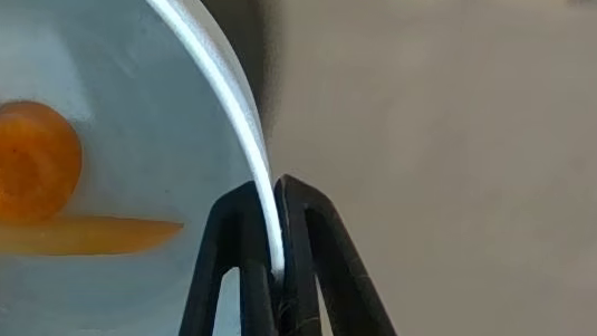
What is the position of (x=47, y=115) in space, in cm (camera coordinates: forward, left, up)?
(14.8, 5.3, 1.1)

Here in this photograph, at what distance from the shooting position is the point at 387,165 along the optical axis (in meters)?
0.59

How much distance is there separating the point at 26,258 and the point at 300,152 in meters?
0.46

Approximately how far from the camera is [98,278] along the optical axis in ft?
0.53

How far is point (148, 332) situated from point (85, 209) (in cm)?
3.3

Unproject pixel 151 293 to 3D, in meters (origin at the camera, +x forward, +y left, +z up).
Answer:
(0.160, 0.034, -0.029)

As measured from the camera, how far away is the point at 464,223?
1.798ft

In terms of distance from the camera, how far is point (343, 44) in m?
0.70

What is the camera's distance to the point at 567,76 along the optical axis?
0.64 m

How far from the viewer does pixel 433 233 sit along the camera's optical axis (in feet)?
1.79

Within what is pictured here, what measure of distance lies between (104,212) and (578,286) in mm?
423

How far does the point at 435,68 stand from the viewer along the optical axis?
661mm

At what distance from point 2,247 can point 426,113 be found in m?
0.52

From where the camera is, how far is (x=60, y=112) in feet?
0.49

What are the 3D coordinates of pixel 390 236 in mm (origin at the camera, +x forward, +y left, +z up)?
(548, -68, -52)

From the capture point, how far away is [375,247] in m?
0.54
